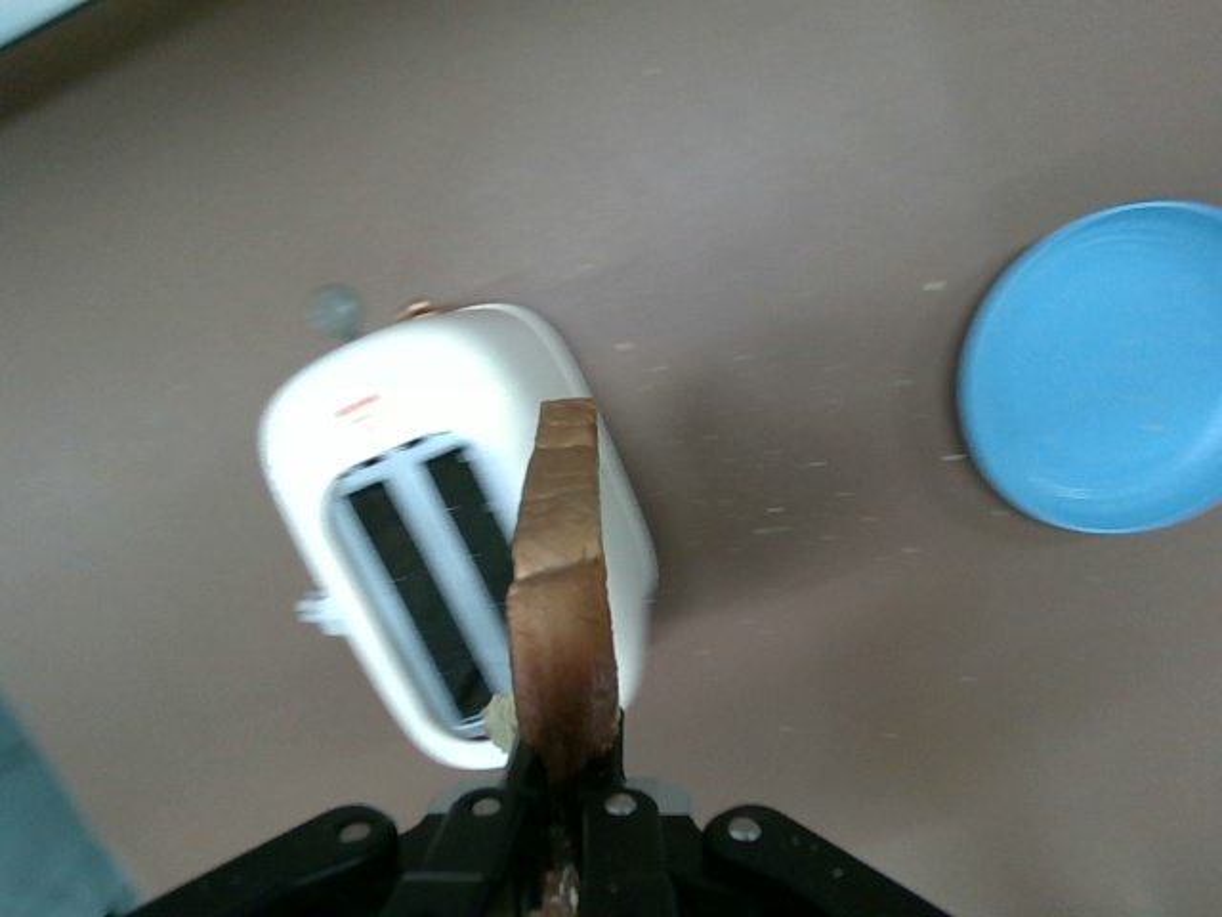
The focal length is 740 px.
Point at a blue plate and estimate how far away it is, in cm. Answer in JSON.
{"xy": [1093, 352], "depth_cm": 45.6}
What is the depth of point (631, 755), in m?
0.548
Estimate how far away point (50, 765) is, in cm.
57.8
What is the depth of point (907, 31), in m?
0.426
